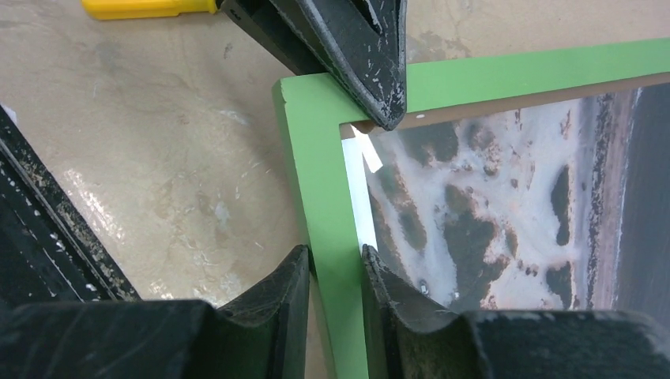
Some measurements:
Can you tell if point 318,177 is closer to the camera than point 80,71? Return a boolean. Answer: True
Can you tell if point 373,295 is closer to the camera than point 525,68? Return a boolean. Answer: True
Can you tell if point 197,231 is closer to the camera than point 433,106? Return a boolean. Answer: False
